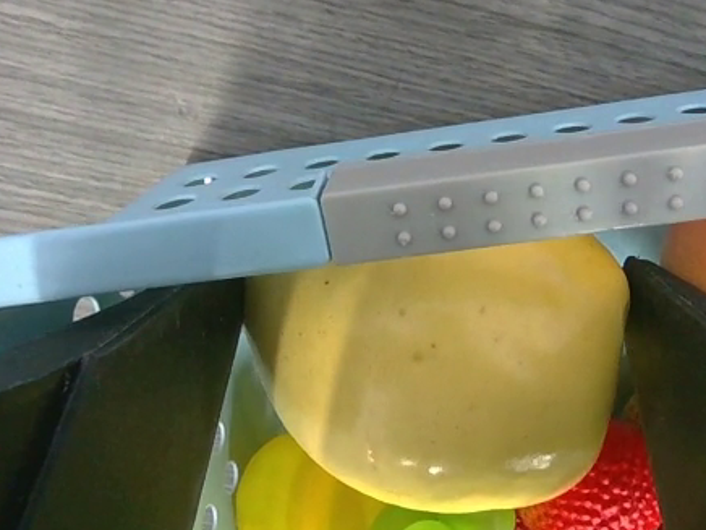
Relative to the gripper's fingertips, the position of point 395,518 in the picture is lower.
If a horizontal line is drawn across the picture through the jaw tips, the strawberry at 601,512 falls below it.
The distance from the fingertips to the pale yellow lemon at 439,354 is 3.8 cm.
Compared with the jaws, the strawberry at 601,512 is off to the right.
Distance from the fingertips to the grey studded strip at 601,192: 7.0 cm.
